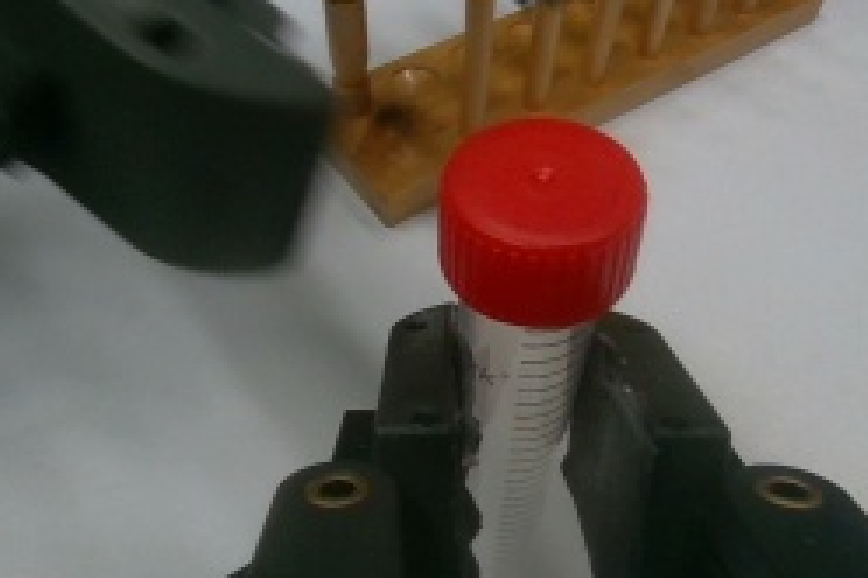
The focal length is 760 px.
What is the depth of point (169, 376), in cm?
24.0
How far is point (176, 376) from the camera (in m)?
0.240
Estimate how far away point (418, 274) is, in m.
0.266
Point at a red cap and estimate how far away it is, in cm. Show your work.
Position in the image: (540, 183)
Opposite edges: (544, 120), (544, 327)
Apparent size = 327 − 120 = 207 px
Actual size ≈ 1.8 cm
Depth = focal length × actual size ÷ apparent size = 760 × 1.8 ÷ 207 = 6.6 cm
